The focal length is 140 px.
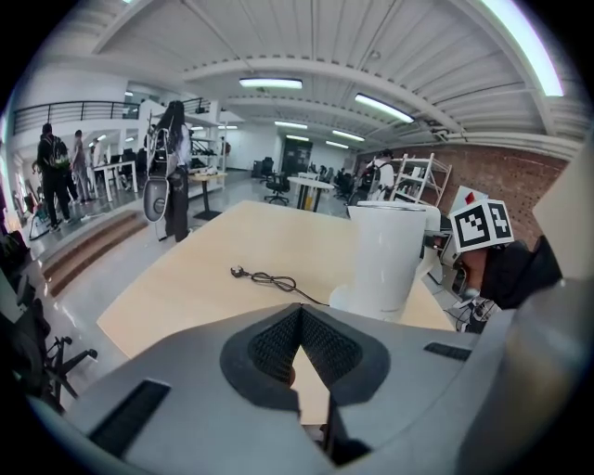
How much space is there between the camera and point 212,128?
9.887 feet

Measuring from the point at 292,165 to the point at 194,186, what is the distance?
385.8 centimetres

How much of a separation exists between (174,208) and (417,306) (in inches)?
92.29

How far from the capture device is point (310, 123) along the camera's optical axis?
4.584 m

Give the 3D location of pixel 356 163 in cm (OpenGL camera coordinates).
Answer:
(246.4, 309.0, -536.1)

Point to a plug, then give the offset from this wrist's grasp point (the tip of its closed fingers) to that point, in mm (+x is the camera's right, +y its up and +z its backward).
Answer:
(238, 272), offset (-176, -49, -259)

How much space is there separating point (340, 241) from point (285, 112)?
5.394 meters

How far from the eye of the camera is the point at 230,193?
12.100 ft

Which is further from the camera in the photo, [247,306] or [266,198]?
[266,198]

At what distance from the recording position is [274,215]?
2.690 ft

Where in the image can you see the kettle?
(391, 246)

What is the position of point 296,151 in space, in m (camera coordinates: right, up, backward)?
(-0.104, 3.504, -5.309)

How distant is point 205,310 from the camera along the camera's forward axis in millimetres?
264

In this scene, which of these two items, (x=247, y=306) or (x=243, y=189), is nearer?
(x=247, y=306)

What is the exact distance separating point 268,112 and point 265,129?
1.015 metres

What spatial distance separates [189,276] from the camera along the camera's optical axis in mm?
324

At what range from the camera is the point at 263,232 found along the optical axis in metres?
0.622

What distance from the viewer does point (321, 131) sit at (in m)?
4.923

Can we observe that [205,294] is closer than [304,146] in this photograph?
Yes
